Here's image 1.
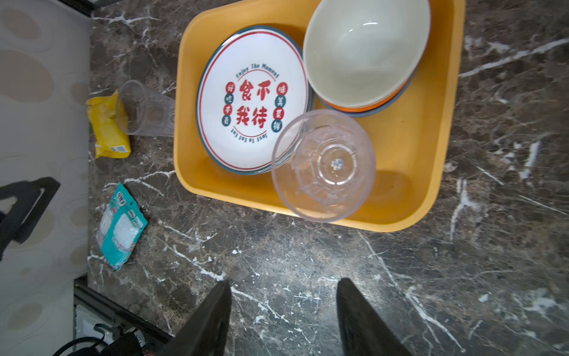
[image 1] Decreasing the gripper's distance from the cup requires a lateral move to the left.
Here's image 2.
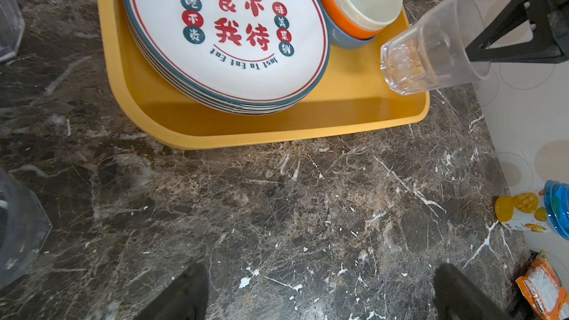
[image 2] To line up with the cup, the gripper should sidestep right.
